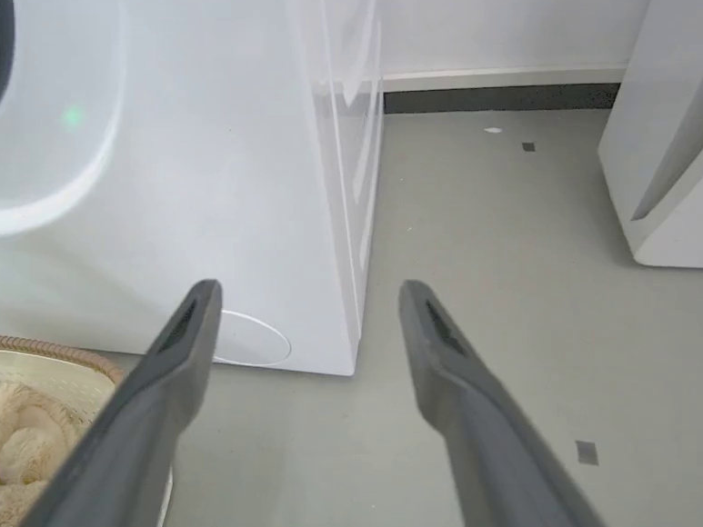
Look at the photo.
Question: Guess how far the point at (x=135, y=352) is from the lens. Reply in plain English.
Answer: Estimated at 19.2 inches.

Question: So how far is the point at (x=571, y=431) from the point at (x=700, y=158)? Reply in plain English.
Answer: They're about 10.9 inches apart.

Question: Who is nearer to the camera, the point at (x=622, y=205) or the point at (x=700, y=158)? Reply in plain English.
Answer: The point at (x=700, y=158) is closer.

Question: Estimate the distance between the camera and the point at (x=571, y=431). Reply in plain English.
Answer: The depth is 17.5 inches.

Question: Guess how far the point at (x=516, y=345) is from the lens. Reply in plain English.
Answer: About 19.9 inches from the camera.

